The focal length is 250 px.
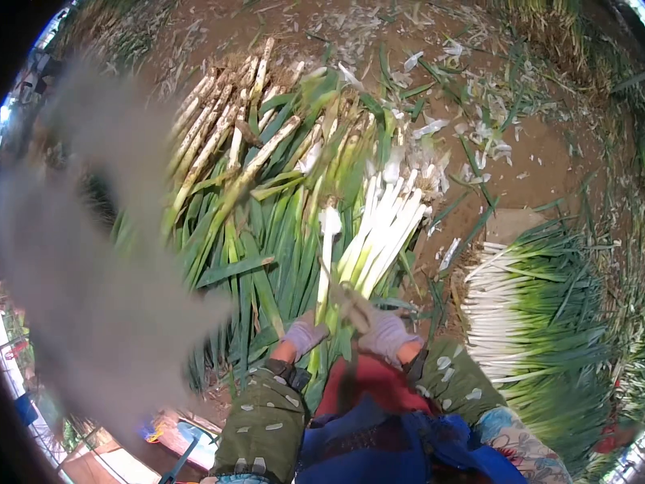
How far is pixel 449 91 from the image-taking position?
40.72 inches

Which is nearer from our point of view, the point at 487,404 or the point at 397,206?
the point at 487,404

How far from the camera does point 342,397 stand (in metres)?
0.42

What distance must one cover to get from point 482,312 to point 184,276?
122.0 cm

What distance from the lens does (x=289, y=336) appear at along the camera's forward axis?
45.1cm

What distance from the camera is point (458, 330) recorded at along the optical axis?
101.1 cm

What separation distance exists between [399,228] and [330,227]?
0.640ft

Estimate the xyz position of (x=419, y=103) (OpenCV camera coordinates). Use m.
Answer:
(0.483, -0.729, 1.073)

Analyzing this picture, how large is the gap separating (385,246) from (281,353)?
0.37m

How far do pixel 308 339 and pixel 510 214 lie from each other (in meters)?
1.29

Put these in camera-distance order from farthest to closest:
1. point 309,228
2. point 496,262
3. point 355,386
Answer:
point 496,262
point 309,228
point 355,386

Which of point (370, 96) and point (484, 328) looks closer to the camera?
point (370, 96)

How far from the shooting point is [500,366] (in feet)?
2.78

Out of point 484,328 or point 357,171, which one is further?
point 484,328

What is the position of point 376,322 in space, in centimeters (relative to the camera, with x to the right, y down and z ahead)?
(9.7, 15.0, 43.6)

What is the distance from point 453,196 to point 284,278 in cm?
95.2

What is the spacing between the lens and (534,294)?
35.34 inches

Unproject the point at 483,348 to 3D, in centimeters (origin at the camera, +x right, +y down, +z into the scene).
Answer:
(74.7, 51.3, 91.5)

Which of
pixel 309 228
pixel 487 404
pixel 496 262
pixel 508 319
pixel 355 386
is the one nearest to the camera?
pixel 487 404

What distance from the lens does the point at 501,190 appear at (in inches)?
42.66

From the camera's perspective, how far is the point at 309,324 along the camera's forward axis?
476mm

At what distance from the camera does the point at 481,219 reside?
3.637ft

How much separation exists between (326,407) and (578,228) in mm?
1845
